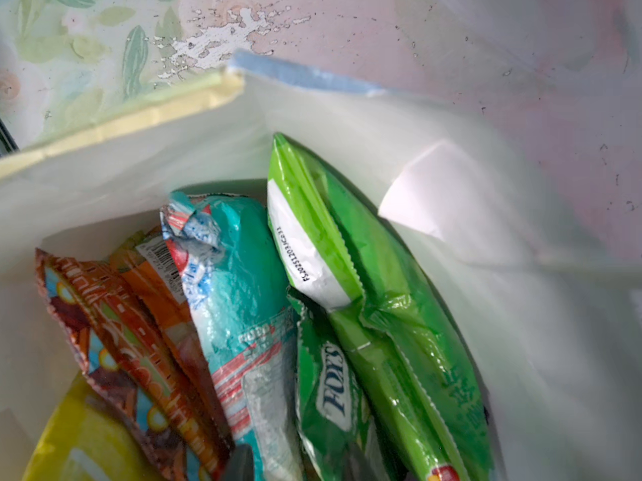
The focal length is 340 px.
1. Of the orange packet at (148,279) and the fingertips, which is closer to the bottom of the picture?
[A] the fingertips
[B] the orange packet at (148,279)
A
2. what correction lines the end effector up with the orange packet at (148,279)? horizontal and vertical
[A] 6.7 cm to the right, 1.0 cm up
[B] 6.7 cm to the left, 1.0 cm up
B
